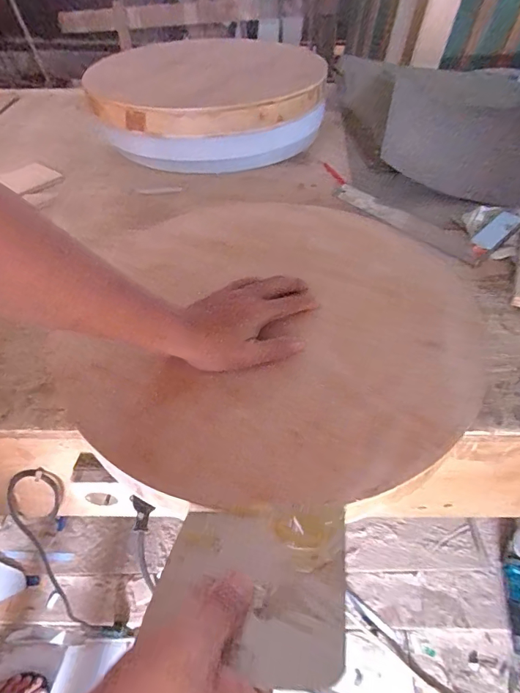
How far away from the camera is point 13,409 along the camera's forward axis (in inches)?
18.99

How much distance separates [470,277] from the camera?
0.60m

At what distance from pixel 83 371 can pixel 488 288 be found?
0.54 meters

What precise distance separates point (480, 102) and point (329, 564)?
1.27m

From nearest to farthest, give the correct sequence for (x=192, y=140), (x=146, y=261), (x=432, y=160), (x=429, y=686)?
1. (x=146, y=261)
2. (x=192, y=140)
3. (x=429, y=686)
4. (x=432, y=160)

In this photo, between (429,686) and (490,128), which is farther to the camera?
(490,128)

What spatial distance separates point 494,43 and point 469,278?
1.47 metres

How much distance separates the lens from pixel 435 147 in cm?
129.8

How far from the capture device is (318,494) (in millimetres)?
358

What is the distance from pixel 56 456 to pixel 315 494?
12.74 inches

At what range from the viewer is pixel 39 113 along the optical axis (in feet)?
4.01

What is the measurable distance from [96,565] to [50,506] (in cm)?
62.5

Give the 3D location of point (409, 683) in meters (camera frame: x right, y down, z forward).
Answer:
(0.325, 0.733, 0.921)

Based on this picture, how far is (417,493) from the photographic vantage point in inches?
22.00

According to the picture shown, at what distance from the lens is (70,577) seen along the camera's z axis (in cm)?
107.4

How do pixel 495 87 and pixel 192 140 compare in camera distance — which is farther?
pixel 495 87

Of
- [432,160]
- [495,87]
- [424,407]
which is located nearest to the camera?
[424,407]

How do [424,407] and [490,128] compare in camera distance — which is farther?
[490,128]

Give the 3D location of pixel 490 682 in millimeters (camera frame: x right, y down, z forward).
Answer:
(502, 731, 923)

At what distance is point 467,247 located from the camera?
0.63m

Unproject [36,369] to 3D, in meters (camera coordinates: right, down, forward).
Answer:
(-0.271, 0.028, 0.514)

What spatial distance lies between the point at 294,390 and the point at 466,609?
91.6cm

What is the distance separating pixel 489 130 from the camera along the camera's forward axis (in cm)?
115.3
